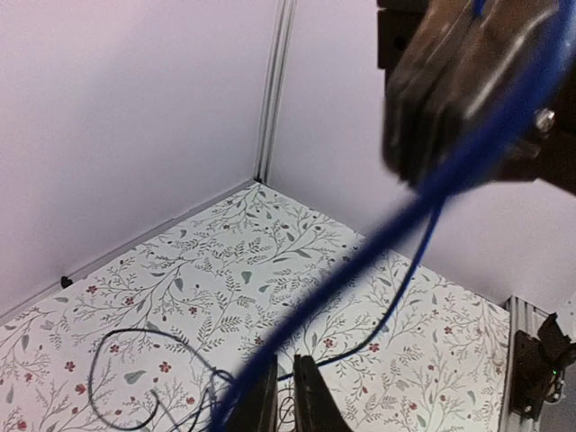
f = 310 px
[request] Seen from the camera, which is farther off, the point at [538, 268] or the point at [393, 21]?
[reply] the point at [538, 268]
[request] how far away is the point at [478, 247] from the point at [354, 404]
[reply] 45.3 centimetres
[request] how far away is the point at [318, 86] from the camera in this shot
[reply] 67.0 centimetres
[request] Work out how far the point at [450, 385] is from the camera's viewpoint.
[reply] 38.6 centimetres
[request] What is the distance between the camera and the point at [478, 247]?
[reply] 59.4 centimetres
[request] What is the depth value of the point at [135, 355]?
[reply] 36.4 centimetres
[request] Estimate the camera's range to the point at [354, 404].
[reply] 35.7 centimetres
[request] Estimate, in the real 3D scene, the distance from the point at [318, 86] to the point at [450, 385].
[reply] 66.0 centimetres
